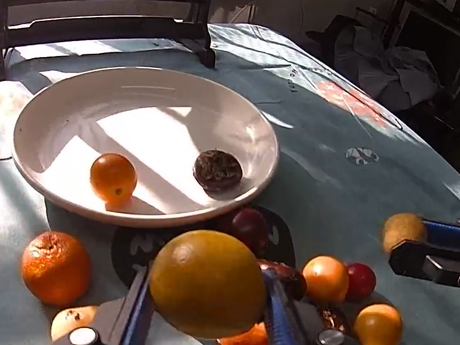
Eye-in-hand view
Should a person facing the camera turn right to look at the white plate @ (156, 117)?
yes
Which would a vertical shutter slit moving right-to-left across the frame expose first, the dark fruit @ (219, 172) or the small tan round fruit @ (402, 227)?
the small tan round fruit
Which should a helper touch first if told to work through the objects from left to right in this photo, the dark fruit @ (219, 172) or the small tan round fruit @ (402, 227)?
the dark fruit
